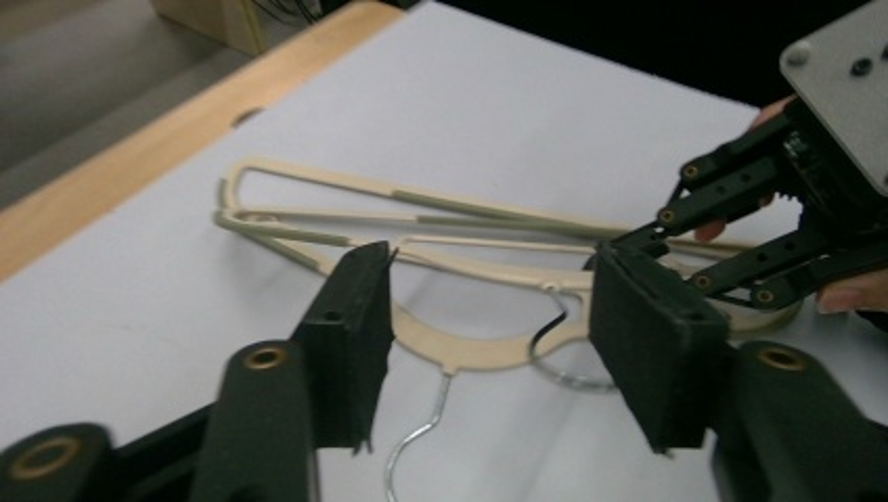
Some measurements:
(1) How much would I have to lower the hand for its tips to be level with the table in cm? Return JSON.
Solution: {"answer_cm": 15.6}
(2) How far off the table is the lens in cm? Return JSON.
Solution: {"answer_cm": 25.2}
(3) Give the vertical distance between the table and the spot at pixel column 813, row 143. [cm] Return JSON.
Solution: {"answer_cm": 13.6}
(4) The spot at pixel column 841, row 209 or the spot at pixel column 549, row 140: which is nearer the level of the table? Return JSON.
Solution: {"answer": "spot at pixel column 549, row 140"}
